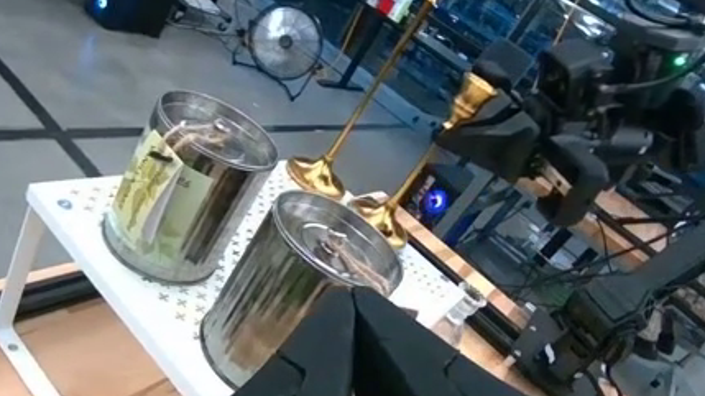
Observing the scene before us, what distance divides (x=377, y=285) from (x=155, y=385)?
0.266 metres

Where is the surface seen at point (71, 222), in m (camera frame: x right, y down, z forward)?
(-0.170, 0.015, 0.306)

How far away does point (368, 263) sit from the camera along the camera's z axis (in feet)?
0.900

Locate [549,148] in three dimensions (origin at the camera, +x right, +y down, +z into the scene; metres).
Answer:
(0.167, -0.042, 0.474)

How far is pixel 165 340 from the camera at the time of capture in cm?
27.4

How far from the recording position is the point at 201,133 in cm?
29.9

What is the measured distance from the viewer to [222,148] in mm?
301

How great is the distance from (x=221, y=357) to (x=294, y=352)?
0.225 metres

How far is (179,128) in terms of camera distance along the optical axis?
28.9 cm

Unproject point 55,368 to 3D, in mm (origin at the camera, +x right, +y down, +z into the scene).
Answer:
(-228, 131, 382)

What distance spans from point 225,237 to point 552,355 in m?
0.601

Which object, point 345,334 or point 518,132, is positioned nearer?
point 345,334

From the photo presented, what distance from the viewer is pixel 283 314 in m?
0.261

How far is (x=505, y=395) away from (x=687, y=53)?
20.19 inches

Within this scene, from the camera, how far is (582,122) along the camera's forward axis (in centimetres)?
48.3

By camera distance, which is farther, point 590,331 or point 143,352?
point 590,331

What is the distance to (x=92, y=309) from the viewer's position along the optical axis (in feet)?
1.468

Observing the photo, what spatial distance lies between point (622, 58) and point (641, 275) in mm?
358

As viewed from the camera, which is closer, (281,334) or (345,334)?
(345,334)

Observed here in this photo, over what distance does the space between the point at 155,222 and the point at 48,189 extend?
0.086 meters

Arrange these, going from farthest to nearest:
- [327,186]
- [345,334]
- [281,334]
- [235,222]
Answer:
[327,186]
[235,222]
[281,334]
[345,334]

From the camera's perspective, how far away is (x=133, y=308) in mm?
280

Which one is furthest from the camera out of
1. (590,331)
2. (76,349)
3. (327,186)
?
(590,331)
